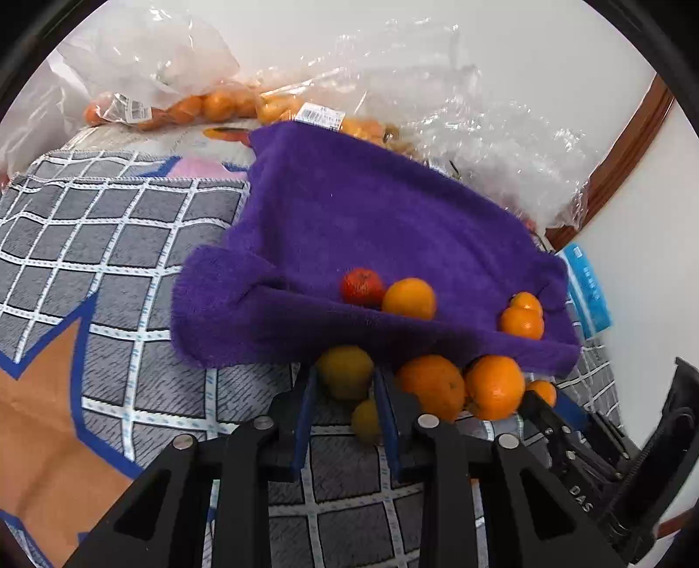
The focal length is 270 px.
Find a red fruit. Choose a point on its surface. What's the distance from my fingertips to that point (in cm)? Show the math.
Where the fingertips would meet: at (344, 373), depth ≈ 13.1 cm
Red fruit: at (362, 286), depth ≈ 14.4 cm
Ahead = object depth − fingertip depth = 14.4 − 13.1 = 1.3 cm
Right of the fingertips ≈ 1.0 cm
Down from the fingertips ≈ -4.4 cm
Total distance = √(ahead² + right² + down²) = √(1.3² + 1.0² + (-4.4)²) = 4.7 cm
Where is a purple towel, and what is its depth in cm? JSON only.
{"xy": [333, 204], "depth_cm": 20.5}
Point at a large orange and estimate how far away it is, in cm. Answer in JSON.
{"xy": [430, 377], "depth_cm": 12.2}
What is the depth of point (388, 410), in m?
0.087
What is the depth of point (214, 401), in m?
0.103
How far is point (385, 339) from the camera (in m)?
0.126
